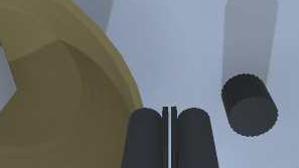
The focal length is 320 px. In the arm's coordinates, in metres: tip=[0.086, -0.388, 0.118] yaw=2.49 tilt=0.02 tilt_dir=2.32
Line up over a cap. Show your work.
Cap: pixel (249, 106)
Spot straight below the gripper: (167, 60)
Error right in the image ≈ 0.035 m
Error up in the image ≈ -0.013 m
Image right, in the arm's axes = (cos(yaw), sin(yaw)) = (cos(2.49), sin(2.49)) = (-0.795, 0.606)
Image up, in the arm's axes = (-sin(yaw), cos(yaw)) = (-0.606, -0.795)
Move = error right × image right + error up × image up = 0.035 × (-0.795, 0.606) + (-0.013) × (-0.606, -0.795) = (-0.020, 0.032) m
Target = tip + move = (0.086, -0.388) + (-0.020, 0.032) = (0.066, -0.356) m
Length of the move = √((-0.020)² + 0.032²) = 0.038 m
Lined up before moving (within 0.02 m)? 0.038 ≥ 0.02, so no
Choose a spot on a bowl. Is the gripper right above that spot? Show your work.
Bowl: pixel (45, 121)
Spot straight below the gripper: (167, 60)
Error right in the image ≈ -0.061 m
Error up in the image ≈ -0.032 m
Image right, in the arm's axes = (cos(yaw), sin(yaw)) = (cos(2.49), sin(2.49)) = (-0.795, 0.606)
Image up, in the arm's axes = (-sin(yaw), cos(yaw)) = (-0.606, -0.795)
Move = error right × image right + error up × image up = -0.061 × (-0.795, 0.606) + (-0.032) × (-0.606, -0.795) = (0.068, -0.012) m
Target = tip + move = (0.086, -0.388) + (0.068, -0.012) = (0.154, -0.400) m
Length of the move = √(0.068² + (-0.012)²) = 0.069 m
Lined up (within 0.02 m)? 0.069 ≥ 0.02, so no
